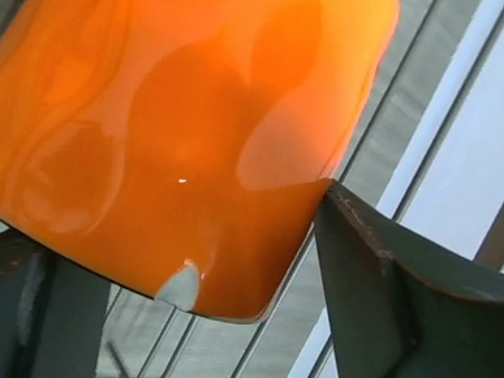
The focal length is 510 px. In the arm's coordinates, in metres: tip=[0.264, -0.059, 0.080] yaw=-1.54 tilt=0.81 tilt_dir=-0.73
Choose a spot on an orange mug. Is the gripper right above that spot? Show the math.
Orange mug: pixel (155, 121)
Spot straight below the gripper: (119, 128)
Error right in the image ≈ -0.037 m (measured parallel to the ground, though from here the point appears right of the landing spot)
Error up in the image ≈ 0.036 m
Image right, in the arm's axes = (cos(yaw), sin(yaw)) = (cos(-1.54), sin(-1.54)) = (0.031, -1.000)
Image up, in the arm's axes = (-sin(yaw), cos(yaw)) = (1.000, 0.031)
Move = error right × image right + error up × image up = -0.037 × (0.031, -1.000) + 0.036 × (1.000, 0.031) = (0.035, 0.038) m
Goal = tip + move = (0.264, -0.059) + (0.035, 0.038) = (0.299, -0.021) m
Length of the move = √(0.035² + 0.038²) = 0.052 m
Lined up (within 0.02 m)? 0.052 ≥ 0.02, so no
